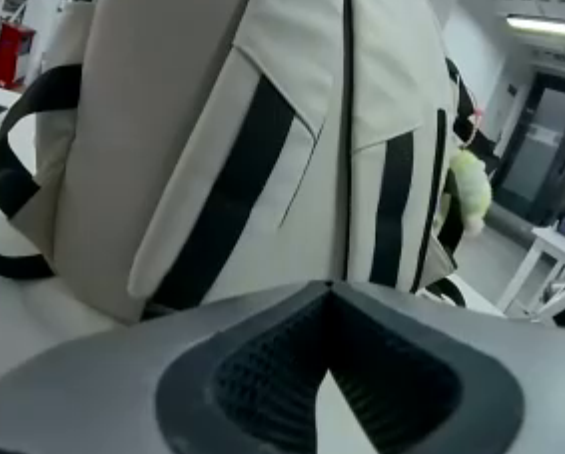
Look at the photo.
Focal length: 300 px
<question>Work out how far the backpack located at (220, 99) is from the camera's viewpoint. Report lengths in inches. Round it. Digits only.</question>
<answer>5</answer>
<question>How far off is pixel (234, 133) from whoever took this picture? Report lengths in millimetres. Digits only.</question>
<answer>139</answer>
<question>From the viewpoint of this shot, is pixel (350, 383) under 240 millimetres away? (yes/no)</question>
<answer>yes</answer>
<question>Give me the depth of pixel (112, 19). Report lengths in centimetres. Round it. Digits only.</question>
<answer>13</answer>
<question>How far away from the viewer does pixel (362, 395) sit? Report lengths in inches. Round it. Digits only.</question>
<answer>4</answer>
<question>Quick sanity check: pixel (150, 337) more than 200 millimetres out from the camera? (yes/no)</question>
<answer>no</answer>
